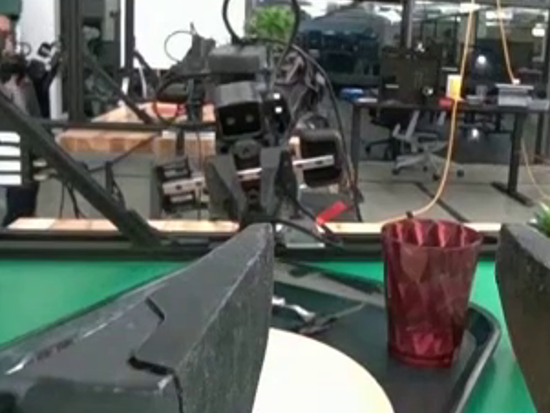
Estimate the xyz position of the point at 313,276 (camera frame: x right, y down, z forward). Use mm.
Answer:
(45, 78, 684)

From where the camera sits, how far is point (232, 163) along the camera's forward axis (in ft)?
1.892

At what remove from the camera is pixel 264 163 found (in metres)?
0.579

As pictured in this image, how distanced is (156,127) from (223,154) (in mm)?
1241

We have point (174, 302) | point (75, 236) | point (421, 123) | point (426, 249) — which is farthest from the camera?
point (421, 123)

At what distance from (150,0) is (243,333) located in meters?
4.483

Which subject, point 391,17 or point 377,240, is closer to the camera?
point 377,240

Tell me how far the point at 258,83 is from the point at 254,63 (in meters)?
0.020

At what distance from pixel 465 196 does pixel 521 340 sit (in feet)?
13.784

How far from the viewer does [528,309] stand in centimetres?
9.0

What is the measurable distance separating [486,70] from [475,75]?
0.145m

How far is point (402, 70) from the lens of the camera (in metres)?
3.972

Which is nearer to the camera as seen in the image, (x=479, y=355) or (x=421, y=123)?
(x=479, y=355)

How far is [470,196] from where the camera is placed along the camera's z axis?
409.3 centimetres

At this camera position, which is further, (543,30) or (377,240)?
(543,30)

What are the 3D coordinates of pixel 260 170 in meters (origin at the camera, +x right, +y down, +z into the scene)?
(-0.013, -0.035, 0.580)

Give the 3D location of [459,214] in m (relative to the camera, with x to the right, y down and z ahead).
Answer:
(1.168, 0.051, 3.697)

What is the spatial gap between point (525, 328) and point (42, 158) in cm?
72.5

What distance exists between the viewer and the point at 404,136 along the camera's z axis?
13.780 feet

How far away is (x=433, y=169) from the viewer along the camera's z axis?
174.40 inches

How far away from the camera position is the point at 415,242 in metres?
0.557

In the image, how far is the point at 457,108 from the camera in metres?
3.947

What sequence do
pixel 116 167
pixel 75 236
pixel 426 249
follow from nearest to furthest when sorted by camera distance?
pixel 426 249 < pixel 75 236 < pixel 116 167
